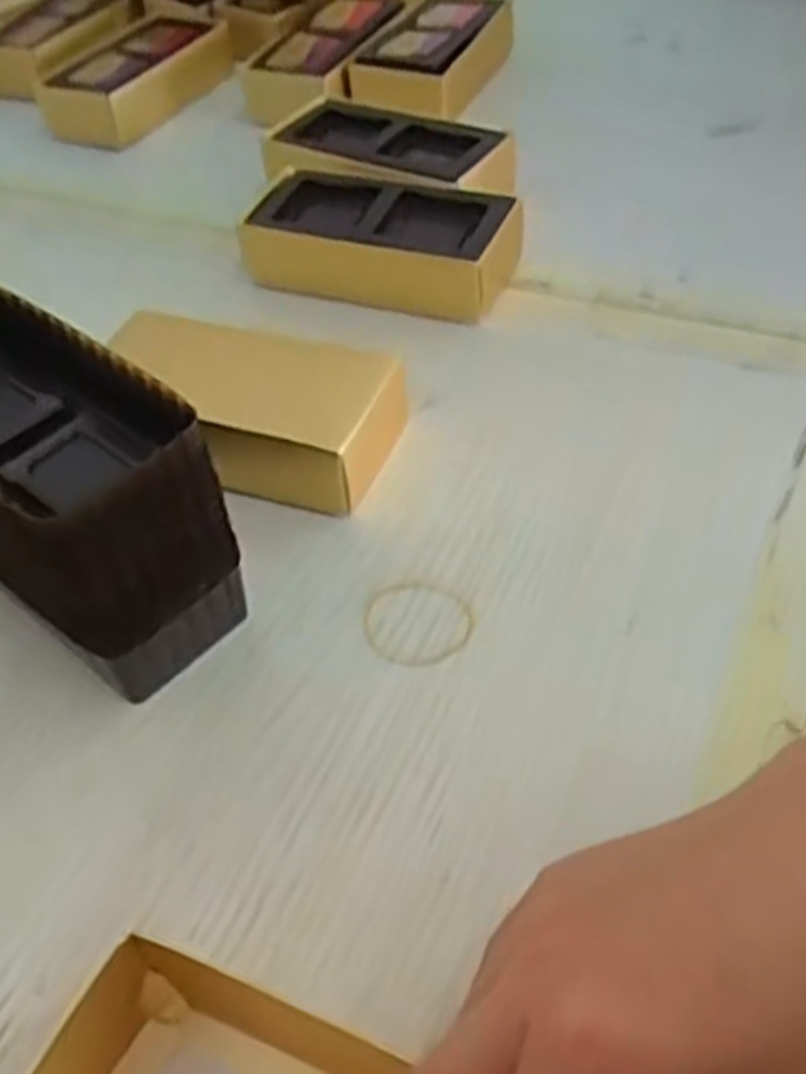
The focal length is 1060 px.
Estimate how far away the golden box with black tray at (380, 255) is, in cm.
47.1
